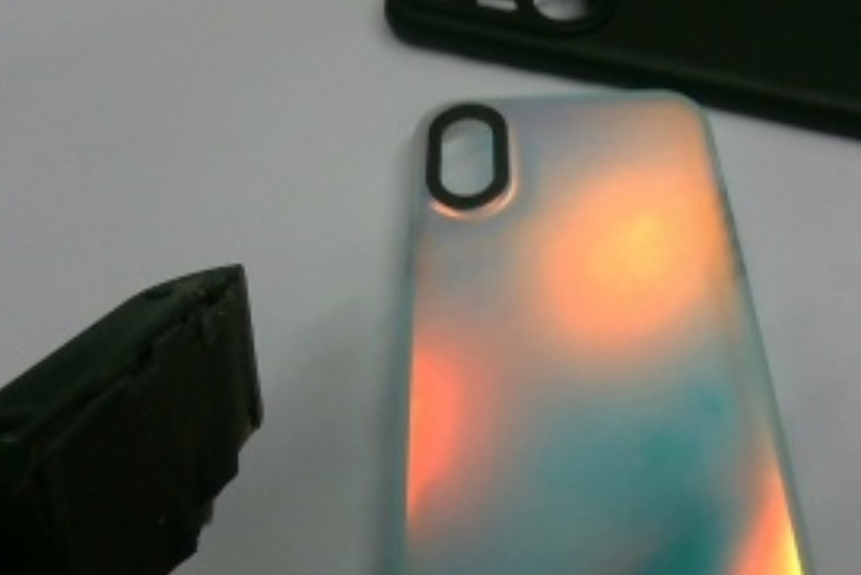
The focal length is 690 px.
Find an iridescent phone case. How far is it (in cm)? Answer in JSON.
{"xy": [595, 398], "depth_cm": 13.6}
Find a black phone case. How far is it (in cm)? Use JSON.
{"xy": [748, 11], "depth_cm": 19.4}
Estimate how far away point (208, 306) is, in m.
0.08
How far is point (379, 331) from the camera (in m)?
0.15
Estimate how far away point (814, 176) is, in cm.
17.8
